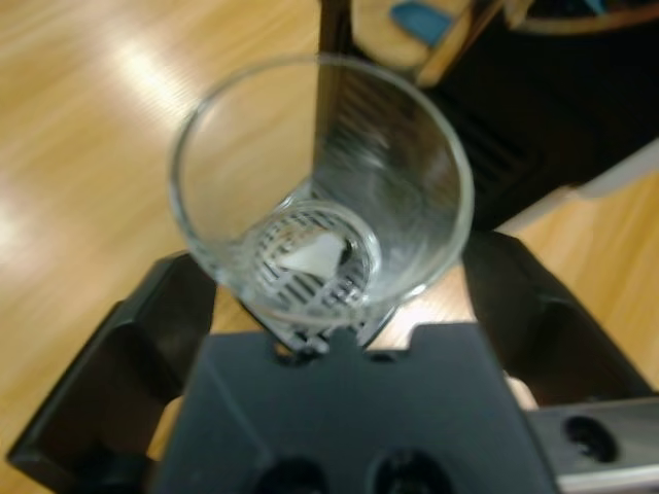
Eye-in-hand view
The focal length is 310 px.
- Identify whichever of the point at [93, 129] and the point at [324, 302] lies farther from the camera.
- the point at [93, 129]
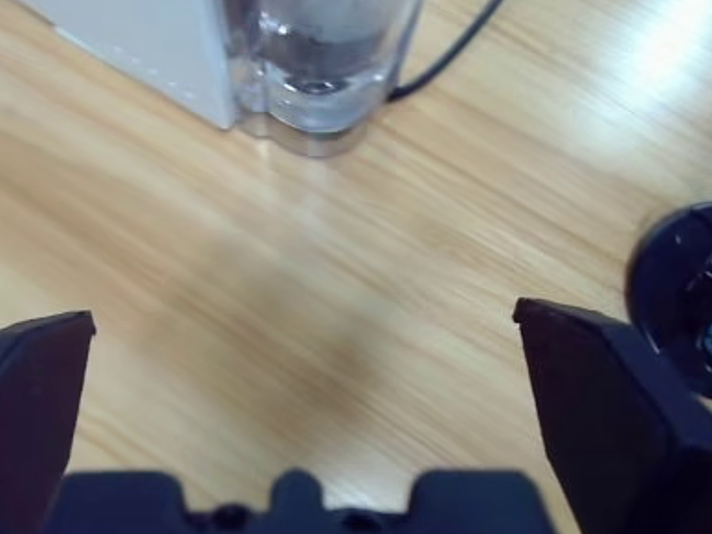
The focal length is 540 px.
- Identify whichever of the point at [334, 294] and the point at [667, 391] lies farther from the camera.
- the point at [334, 294]
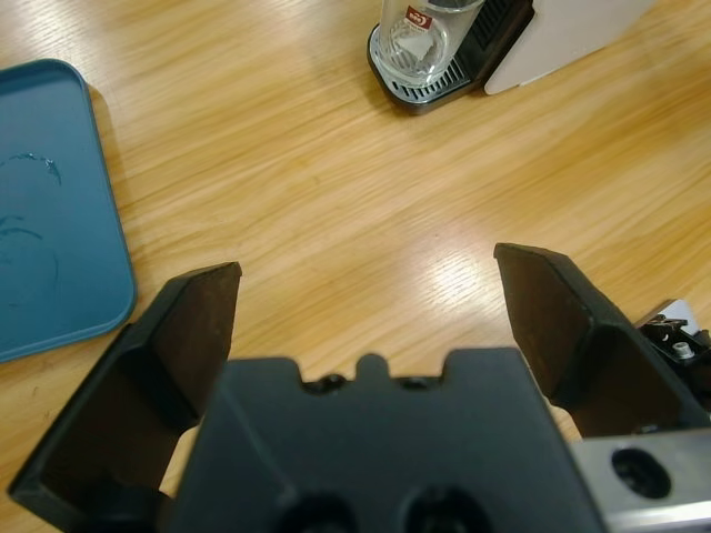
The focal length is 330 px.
- Identify whichever of the point at [456, 84] and the point at [536, 331] lies farther from the camera.
- the point at [456, 84]
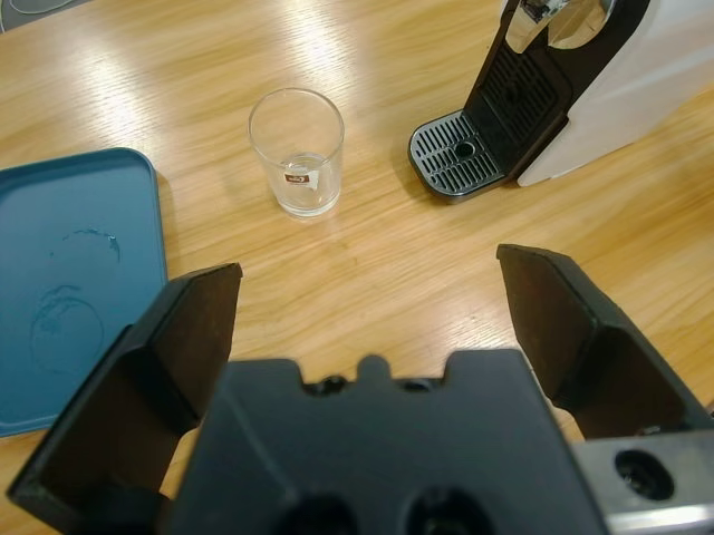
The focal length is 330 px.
- Identify whichever of the spout located at [555, 20] and the point at [694, 227] lies farther from the camera.
- the point at [694, 227]
